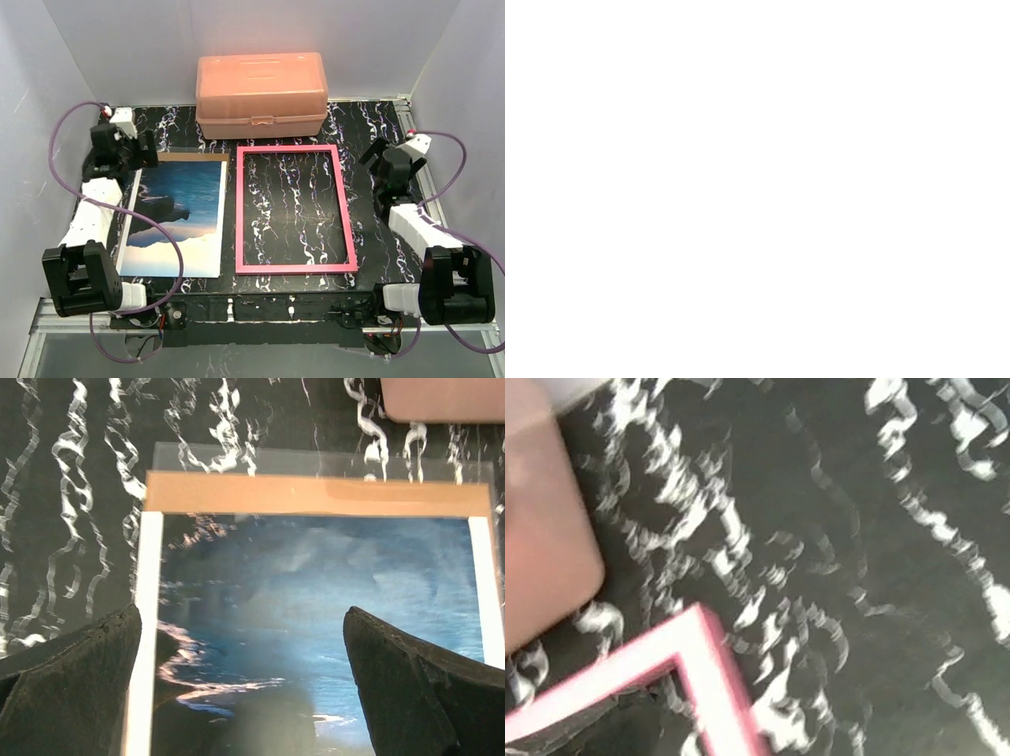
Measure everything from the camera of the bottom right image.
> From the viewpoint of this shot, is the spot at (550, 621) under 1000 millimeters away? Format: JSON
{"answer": true}
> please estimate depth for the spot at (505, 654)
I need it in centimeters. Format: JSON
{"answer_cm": 41.9}
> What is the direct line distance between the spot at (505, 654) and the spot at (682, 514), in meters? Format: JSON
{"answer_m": 0.139}
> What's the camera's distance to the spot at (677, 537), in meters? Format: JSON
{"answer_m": 0.407}
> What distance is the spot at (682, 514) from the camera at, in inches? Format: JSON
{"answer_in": 16.3}
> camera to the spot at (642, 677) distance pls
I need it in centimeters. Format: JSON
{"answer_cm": 36.3}
